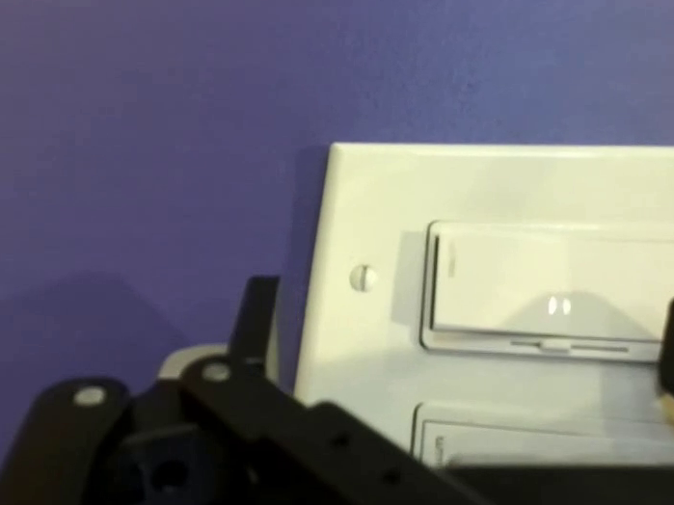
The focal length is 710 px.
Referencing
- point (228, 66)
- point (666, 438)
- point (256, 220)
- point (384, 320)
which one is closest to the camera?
point (666, 438)

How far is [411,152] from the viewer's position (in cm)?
19.2

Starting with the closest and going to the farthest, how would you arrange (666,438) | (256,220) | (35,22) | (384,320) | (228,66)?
(666,438) → (384,320) → (256,220) → (228,66) → (35,22)

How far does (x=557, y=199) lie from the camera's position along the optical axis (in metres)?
0.177

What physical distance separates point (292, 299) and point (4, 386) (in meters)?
0.077

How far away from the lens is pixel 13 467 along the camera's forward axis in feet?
0.309

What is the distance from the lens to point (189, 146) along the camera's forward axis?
210 mm

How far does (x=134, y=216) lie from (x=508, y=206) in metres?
0.104

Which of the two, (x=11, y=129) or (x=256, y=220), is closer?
(x=256, y=220)

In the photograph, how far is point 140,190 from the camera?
0.206 metres

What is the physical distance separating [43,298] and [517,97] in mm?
143

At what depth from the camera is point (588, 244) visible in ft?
0.556

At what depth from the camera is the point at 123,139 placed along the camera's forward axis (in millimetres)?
215

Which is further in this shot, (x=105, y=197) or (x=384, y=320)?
(x=105, y=197)

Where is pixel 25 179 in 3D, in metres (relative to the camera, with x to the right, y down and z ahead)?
(-0.095, -0.022, 0.215)

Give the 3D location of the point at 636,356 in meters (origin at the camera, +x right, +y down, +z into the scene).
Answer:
(0.066, 0.023, 0.157)

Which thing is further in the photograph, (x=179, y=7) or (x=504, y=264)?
(x=179, y=7)

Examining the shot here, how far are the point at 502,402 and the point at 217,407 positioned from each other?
0.256 feet

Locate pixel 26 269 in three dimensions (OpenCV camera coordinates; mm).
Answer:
(-87, 5, 200)

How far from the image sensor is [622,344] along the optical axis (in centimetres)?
15.9

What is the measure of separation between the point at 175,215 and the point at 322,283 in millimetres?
50

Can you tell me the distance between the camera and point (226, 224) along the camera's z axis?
196 mm
